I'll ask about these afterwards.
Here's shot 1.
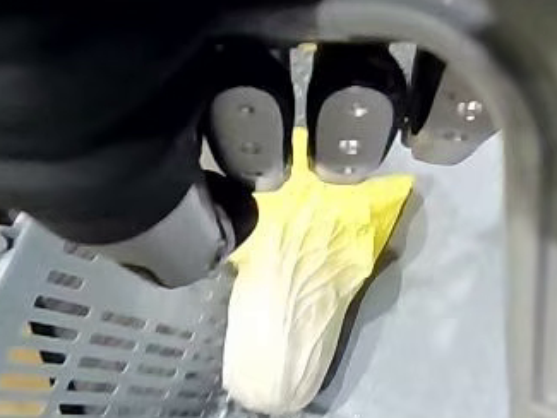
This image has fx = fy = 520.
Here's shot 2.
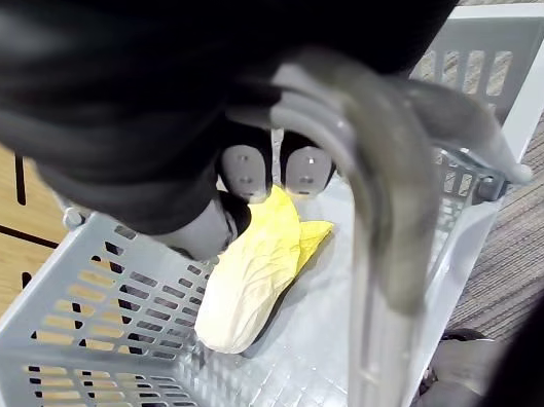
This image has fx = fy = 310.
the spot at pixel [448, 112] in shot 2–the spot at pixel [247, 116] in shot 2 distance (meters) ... 0.045
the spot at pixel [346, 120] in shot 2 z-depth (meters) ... 0.063
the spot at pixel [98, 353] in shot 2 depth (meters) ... 0.284
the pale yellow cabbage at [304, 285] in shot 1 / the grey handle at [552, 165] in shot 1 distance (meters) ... 0.252
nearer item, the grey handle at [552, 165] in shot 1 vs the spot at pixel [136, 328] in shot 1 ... grey handle at [552, 165] in shot 1
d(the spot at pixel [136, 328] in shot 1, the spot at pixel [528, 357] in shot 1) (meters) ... 0.253
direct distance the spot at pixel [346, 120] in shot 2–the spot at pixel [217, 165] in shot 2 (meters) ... 0.038
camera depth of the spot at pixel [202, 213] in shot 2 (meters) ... 0.084
